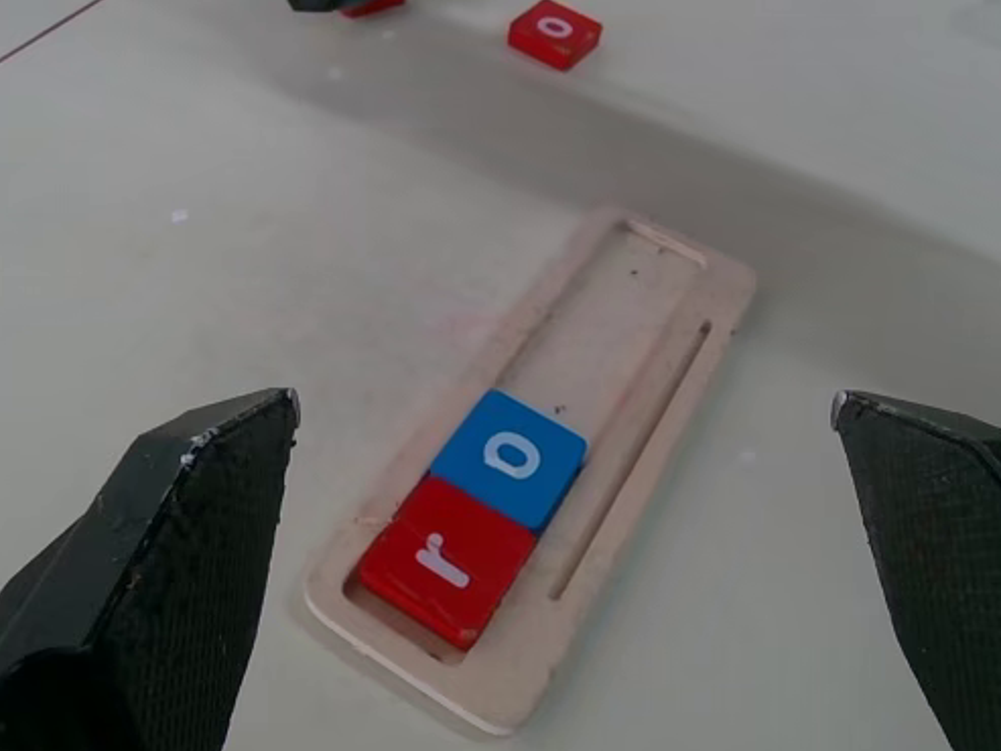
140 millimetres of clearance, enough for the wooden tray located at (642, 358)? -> yep
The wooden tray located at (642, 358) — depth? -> That's 228 millimetres.
